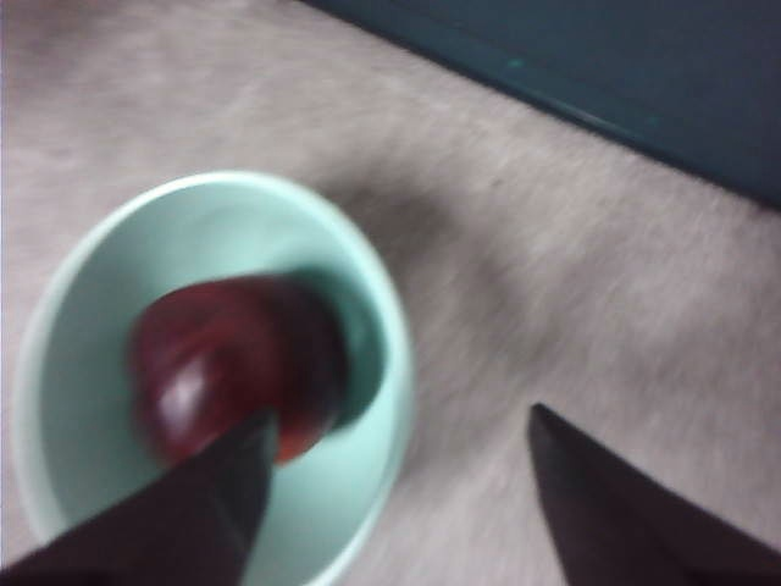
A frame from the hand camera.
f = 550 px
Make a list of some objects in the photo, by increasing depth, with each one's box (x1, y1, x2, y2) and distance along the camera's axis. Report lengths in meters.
1. dark red apple: [129, 276, 348, 463]; 0.145 m
2. light green bowl: [12, 172, 412, 586]; 0.174 m

